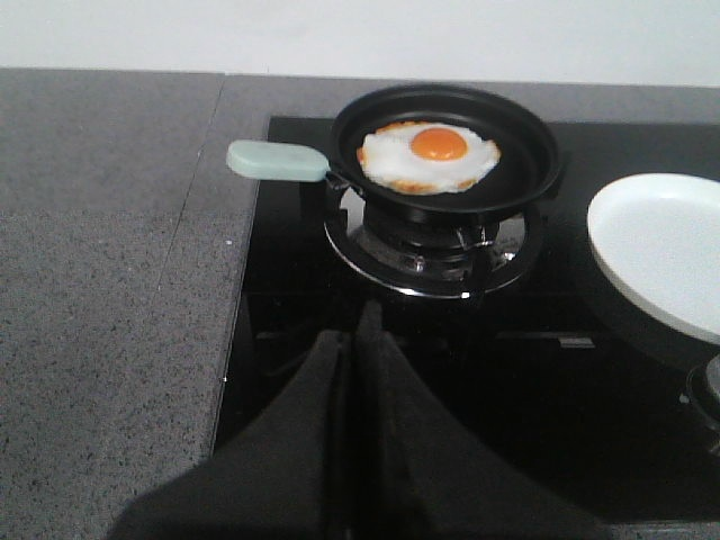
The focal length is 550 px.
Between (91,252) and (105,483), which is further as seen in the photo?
(91,252)

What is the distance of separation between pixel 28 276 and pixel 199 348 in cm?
15.0

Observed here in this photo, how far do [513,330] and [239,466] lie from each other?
338 millimetres

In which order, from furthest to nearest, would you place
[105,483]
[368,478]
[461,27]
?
[461,27]
[105,483]
[368,478]

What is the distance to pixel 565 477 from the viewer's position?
1.004 feet

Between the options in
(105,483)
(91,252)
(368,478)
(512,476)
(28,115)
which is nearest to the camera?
(512,476)

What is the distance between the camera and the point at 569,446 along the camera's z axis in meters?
0.32

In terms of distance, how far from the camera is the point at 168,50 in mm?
640

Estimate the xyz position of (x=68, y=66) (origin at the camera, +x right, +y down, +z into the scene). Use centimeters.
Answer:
(-34.3, -20.9, 65.2)

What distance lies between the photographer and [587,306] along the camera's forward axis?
39.9 cm

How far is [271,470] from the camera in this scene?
0.07 metres

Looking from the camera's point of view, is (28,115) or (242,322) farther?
(28,115)

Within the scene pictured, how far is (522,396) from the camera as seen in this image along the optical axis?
13.47 inches

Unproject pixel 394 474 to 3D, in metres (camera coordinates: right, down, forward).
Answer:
(0.004, 0.030, 0.072)

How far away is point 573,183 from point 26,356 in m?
0.46

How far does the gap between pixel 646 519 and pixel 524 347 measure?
11.7cm

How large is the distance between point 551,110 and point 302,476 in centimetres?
62.4

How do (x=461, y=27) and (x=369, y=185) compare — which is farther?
(x=461, y=27)

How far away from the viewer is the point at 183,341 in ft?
1.21

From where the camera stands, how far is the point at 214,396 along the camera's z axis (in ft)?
1.11

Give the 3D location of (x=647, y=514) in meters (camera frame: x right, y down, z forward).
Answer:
(0.151, 0.142, 0.293)

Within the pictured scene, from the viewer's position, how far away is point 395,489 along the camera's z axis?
0.07 m

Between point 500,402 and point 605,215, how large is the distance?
0.661ft
